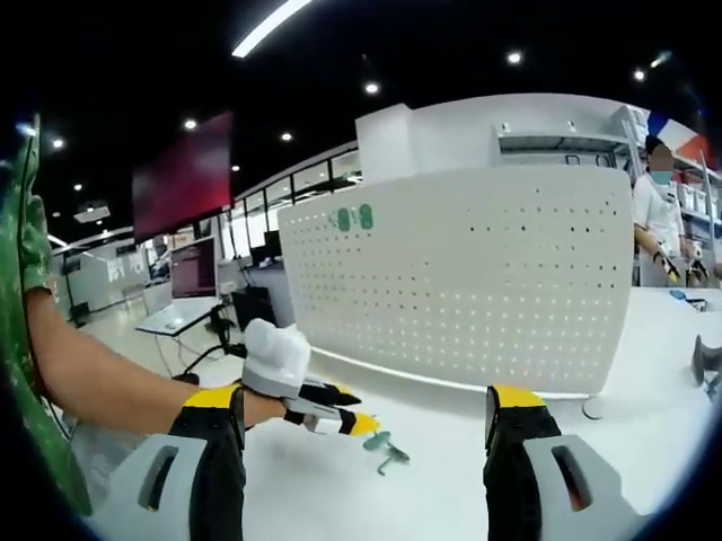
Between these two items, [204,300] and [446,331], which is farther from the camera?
[204,300]

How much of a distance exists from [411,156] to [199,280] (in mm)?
2494

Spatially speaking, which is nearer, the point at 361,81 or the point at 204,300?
the point at 204,300

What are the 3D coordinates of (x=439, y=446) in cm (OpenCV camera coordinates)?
(10.5, 23.6, 26.2)

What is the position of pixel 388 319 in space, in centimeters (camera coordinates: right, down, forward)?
(4.5, 7.6, 44.0)

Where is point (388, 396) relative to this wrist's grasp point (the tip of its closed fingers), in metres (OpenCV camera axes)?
(0.032, 0.159, 0.269)

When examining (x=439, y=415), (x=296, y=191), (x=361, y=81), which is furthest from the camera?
(x=296, y=191)

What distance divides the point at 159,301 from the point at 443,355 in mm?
4070

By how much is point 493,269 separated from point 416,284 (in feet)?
0.424

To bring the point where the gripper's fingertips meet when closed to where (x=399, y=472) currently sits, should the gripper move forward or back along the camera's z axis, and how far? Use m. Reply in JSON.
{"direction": "forward", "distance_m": 0.102}

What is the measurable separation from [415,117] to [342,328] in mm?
3010

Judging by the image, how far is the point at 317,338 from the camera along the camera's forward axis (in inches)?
22.89

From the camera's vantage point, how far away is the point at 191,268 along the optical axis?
2.508 ft

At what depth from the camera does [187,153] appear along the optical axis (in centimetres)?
57.2

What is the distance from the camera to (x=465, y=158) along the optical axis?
231.9 centimetres

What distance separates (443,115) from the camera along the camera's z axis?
228.8 cm

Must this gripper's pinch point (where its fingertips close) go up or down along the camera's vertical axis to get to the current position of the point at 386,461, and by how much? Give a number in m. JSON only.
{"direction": "down", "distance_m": 0.189}

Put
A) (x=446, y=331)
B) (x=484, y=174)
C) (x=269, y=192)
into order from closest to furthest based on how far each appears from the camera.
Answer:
(x=484, y=174) → (x=446, y=331) → (x=269, y=192)

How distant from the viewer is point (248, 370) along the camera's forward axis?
0.685 ft

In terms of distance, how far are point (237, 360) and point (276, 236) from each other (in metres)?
2.645

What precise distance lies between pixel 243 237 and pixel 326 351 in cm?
561.8

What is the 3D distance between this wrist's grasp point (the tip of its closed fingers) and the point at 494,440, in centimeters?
7.2

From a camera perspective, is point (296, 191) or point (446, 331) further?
point (296, 191)

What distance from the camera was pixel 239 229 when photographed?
17.249ft

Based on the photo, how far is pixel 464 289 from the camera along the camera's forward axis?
34.4 cm

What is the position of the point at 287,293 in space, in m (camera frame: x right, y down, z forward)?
(-0.805, 0.152, 2.385)

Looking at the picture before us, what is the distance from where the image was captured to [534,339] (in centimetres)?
29.1
